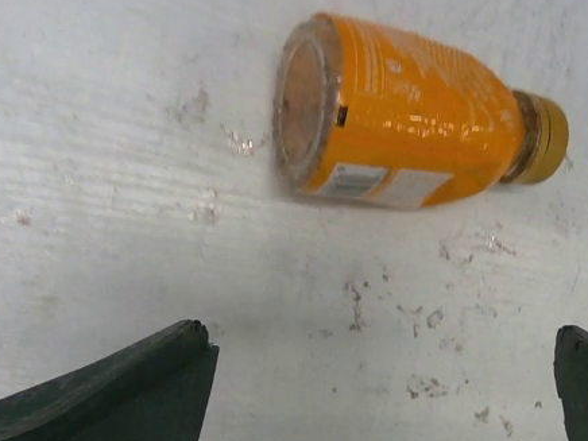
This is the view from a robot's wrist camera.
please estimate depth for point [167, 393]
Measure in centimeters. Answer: 12.5 centimeters.
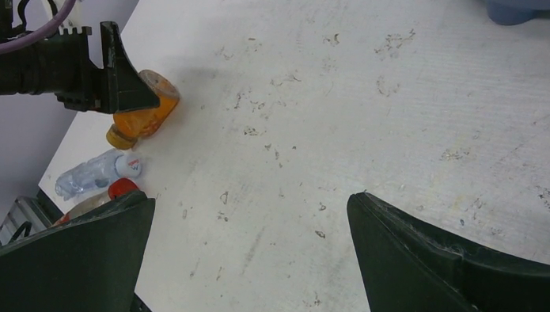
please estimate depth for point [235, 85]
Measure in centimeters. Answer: 43.4 centimeters.
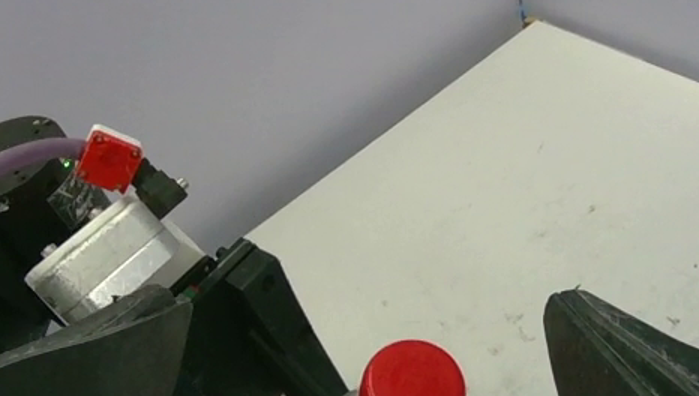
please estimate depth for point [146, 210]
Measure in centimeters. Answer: 23.1 centimeters.
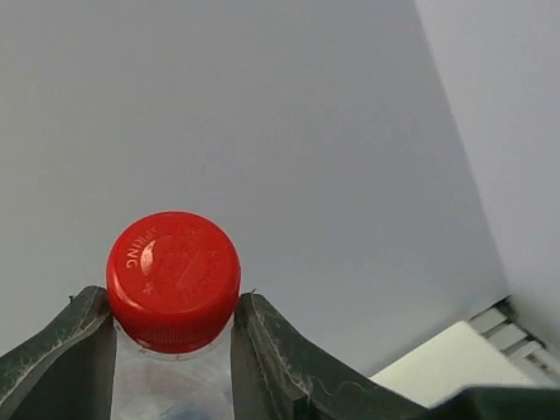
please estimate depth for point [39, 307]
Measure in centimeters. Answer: 44.4 centimeters.
